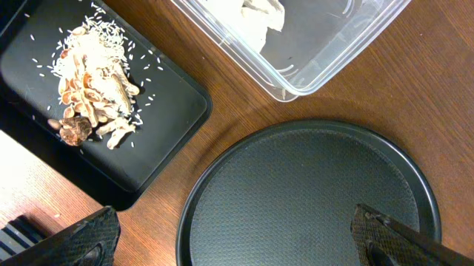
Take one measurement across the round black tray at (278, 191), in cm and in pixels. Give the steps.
True span: about 32.5 cm
Opposite edges: (191, 193), (431, 192)
Span in pixels = sqrt((431 - 191)^2 + (193 - 192)^2) = 240 px
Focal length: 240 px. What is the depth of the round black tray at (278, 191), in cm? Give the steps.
Distance from the camera = focal length * true span / span in pixels = 240 * 32.5 / 240 = 32.5 cm
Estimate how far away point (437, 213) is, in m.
0.327
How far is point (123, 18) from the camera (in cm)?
29.6
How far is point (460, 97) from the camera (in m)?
0.328
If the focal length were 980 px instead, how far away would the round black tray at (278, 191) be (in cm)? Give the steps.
Distance from the camera = focal length * true span / span in pixels = 980 * 32.5 / 240 = 132.7 cm
